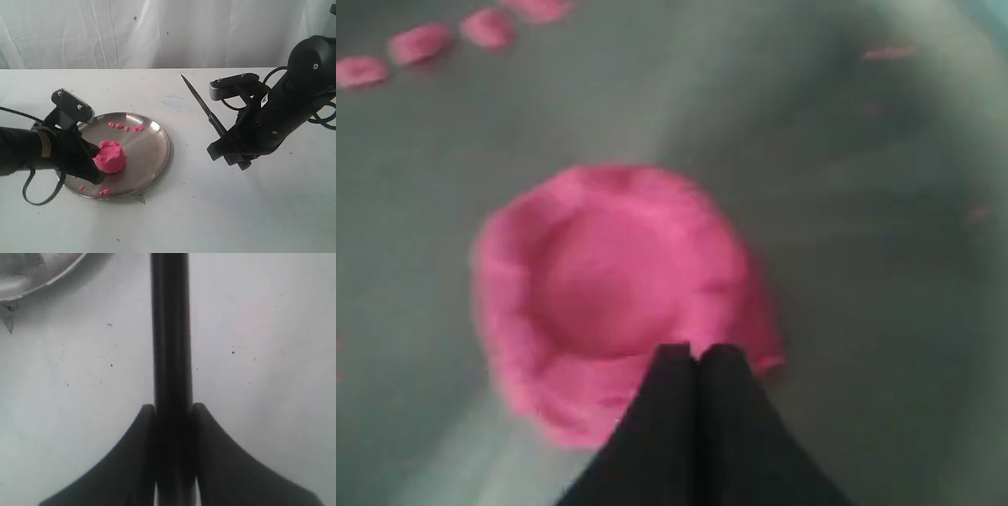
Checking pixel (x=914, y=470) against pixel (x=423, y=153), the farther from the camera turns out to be pixel (x=423, y=153).
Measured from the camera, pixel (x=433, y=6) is two hundred forty-five millimetres away.
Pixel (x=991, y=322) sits one hundred eighty-eight millimetres from the camera.
